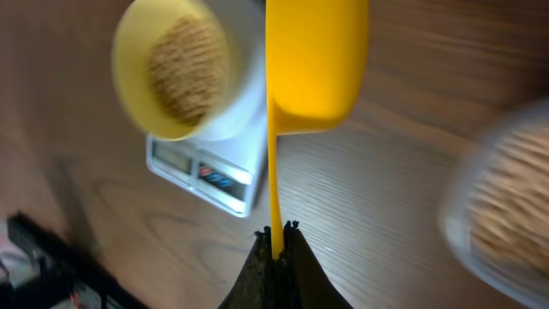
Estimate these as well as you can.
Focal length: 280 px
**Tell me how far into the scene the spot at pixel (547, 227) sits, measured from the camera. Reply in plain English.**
Along the camera's viewing axis, the spot at pixel (547, 227) is 167 mm out.

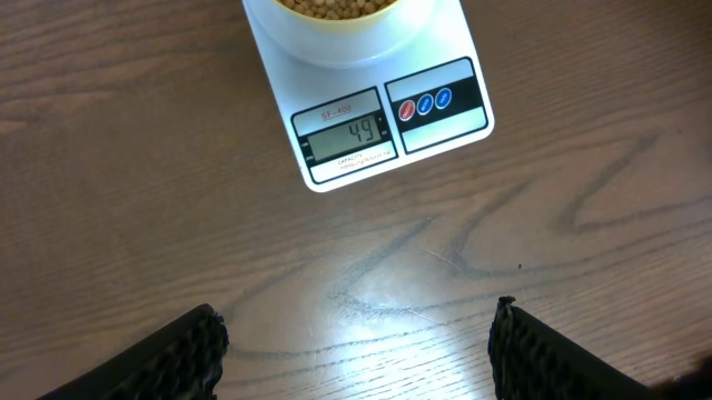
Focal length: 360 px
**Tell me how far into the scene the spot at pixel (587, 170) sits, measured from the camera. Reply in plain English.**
Along the camera's viewing axis, the spot at pixel (587, 170) is 291 mm out.

